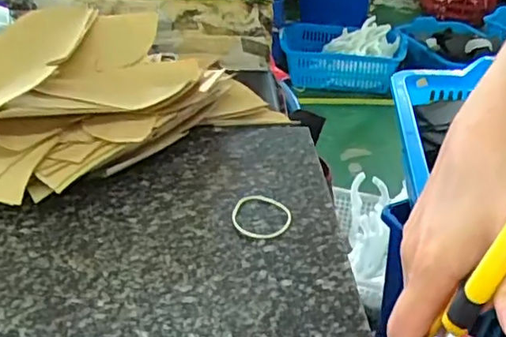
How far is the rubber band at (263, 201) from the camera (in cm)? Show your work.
Edge pixels: (231, 217), (292, 217)
Real span ≈ 4.4 cm
Span in the image = 292 - 231 = 61 px
Focal length ≈ 590 px
Distance = focal length · real span / span in the image = 590 · 4.4 / 61 = 42.6 cm
